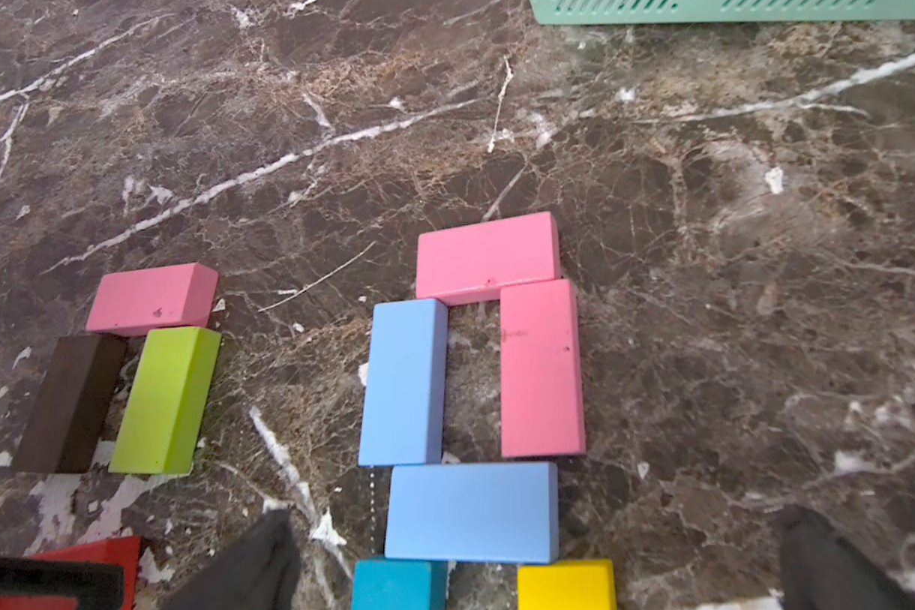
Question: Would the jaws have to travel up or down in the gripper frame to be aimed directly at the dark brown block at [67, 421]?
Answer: Down.

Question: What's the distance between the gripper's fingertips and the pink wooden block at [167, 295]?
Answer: 23.9 cm.

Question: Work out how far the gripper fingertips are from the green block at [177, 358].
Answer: 21.7 cm.

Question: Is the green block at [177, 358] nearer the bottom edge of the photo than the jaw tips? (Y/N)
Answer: N.

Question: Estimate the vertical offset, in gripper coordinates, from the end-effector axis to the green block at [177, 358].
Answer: Down: 5.8 cm.

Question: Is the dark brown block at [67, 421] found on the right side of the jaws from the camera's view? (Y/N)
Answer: N.

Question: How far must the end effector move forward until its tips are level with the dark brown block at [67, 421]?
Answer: 11.4 cm.

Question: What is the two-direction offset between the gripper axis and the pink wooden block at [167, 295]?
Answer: Left: 18.2 cm; down: 4.1 cm.

